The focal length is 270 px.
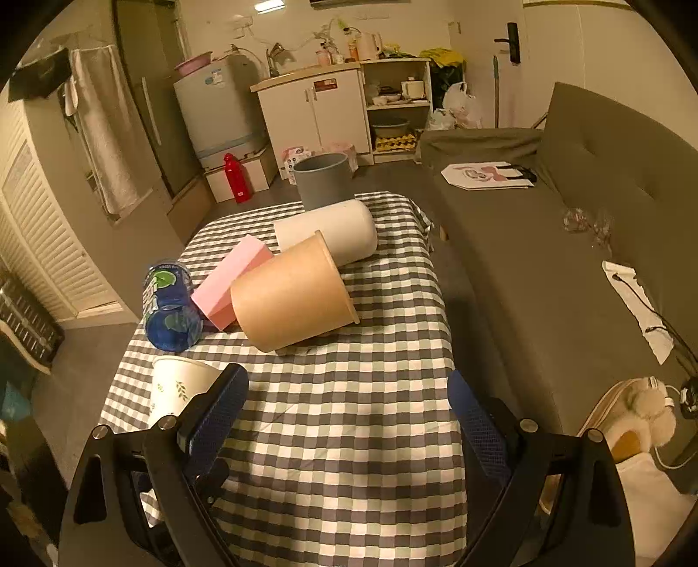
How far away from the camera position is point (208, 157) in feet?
5.236

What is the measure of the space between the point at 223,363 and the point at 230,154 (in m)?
1.802

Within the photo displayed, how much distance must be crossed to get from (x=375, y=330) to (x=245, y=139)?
185.3 cm

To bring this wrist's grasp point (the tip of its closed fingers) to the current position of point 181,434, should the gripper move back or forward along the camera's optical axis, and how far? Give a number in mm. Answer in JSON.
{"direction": "back", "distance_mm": 67}

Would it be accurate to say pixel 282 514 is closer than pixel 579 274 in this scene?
Yes

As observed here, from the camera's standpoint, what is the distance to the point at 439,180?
2.856 ft

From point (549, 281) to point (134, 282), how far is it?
160.7 cm

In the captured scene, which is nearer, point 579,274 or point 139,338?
point 139,338

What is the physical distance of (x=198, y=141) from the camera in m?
1.490

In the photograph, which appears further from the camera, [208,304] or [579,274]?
[579,274]

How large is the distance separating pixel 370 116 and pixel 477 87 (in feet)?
2.713

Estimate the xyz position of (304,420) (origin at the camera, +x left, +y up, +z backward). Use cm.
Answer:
(3.5, -10.0, -19.3)

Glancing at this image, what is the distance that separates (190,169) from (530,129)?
6.827ft

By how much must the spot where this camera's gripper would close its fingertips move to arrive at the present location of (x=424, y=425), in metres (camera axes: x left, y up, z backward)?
(-0.053, -0.059, -0.044)

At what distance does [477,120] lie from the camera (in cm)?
140.1

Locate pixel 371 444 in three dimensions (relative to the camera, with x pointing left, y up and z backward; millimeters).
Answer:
(-16, -108, -171)

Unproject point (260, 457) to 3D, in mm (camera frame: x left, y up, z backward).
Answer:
(69, -128, -173)

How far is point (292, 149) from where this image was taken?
165.5 cm

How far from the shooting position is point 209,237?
0.427m

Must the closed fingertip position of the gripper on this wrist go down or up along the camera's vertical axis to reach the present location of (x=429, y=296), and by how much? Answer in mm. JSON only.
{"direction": "up", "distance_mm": 33}

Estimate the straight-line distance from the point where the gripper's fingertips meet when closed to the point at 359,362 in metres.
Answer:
0.095

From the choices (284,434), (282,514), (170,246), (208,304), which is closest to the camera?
(282,514)

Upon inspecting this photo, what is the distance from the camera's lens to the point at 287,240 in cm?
25.7

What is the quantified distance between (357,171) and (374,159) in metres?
0.176

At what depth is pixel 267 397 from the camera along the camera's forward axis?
0.690 feet

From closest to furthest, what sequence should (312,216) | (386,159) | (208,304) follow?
(208,304)
(312,216)
(386,159)

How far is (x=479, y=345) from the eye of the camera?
734 millimetres
